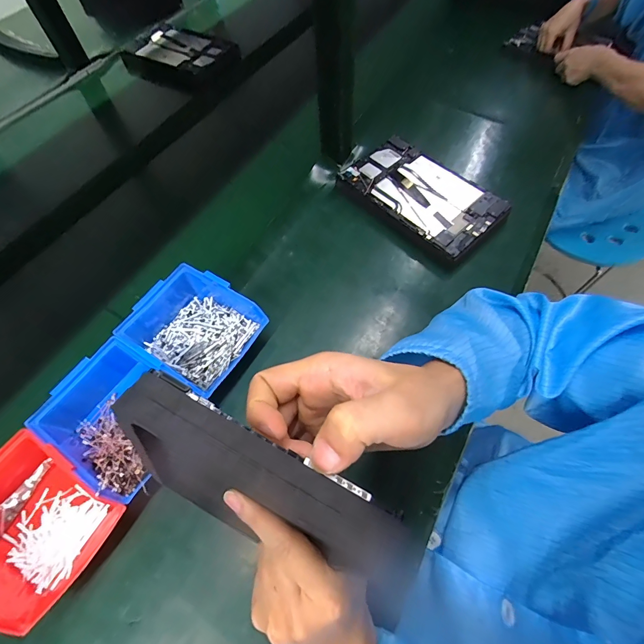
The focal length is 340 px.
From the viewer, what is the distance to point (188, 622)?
1.082 ft

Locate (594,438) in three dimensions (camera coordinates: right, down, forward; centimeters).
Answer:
(21.9, 9.4, 27.7)

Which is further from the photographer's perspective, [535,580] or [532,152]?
[532,152]

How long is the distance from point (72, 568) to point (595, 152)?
1.103 m

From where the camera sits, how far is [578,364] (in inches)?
12.12

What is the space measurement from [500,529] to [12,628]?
452mm

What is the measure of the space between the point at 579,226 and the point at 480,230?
491 millimetres

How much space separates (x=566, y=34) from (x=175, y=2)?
39.42 inches

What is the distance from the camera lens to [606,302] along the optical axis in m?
0.327

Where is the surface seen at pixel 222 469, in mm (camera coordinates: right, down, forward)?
(-47, 69, 161)

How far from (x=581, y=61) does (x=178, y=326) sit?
841 millimetres

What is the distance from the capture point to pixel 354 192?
546 millimetres

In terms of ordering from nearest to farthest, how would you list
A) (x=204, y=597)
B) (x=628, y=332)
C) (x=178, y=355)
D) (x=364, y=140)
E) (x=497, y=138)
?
(x=628, y=332), (x=204, y=597), (x=178, y=355), (x=497, y=138), (x=364, y=140)

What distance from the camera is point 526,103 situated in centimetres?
71.2

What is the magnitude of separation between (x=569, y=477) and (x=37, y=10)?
1.193 m

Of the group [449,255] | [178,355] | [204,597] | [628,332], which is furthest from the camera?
[449,255]

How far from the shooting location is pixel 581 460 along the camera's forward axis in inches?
11.33

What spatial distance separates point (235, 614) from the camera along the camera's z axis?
0.330 metres

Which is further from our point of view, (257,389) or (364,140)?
(364,140)

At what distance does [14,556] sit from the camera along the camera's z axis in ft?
1.141

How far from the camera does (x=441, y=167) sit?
0.550 meters

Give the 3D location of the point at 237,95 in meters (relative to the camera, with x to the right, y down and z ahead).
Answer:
(-0.215, -0.577, 0.877)

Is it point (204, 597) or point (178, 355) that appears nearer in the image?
point (204, 597)
